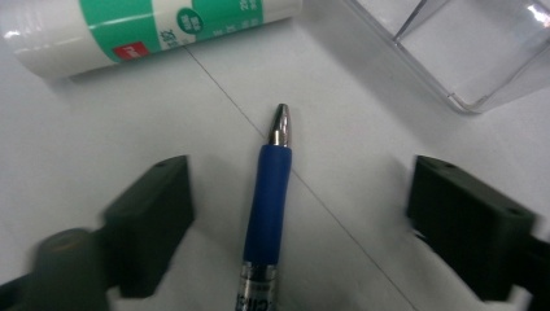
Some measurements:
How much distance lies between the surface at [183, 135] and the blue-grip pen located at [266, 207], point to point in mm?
about 43mm
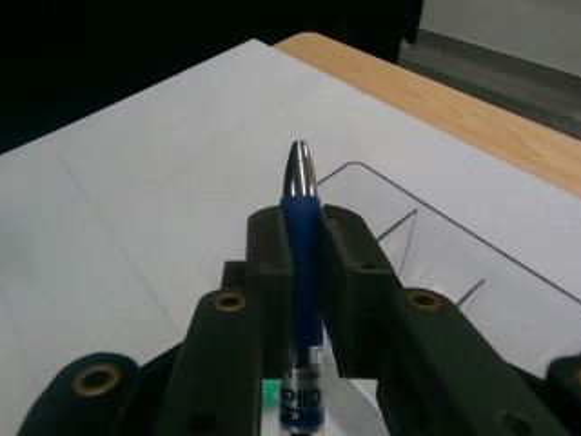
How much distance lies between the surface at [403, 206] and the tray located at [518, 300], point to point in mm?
about 106mm
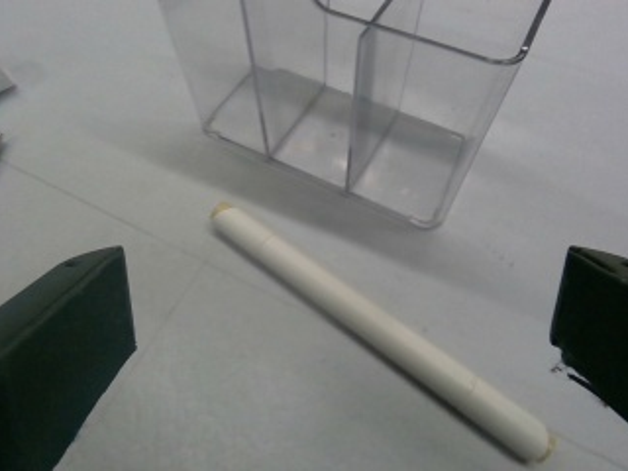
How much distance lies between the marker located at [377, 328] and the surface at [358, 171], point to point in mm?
about 71mm
